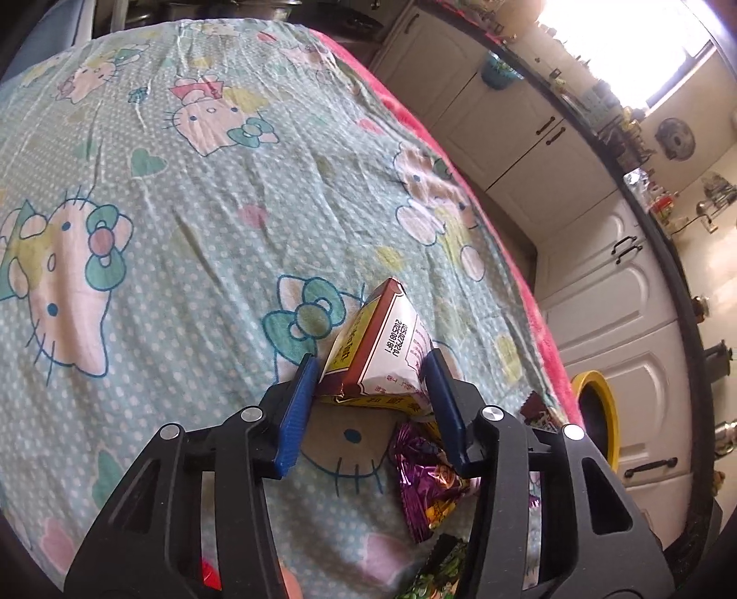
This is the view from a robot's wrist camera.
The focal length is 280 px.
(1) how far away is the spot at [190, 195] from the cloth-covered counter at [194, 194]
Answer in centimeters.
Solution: Roughly 0.2 centimeters
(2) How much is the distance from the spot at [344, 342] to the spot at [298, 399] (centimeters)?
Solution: Roughly 3.6 centimeters
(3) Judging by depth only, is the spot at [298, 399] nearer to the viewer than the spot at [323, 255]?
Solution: Yes
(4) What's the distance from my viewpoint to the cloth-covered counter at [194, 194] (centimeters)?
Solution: Roughly 12.6 centimeters
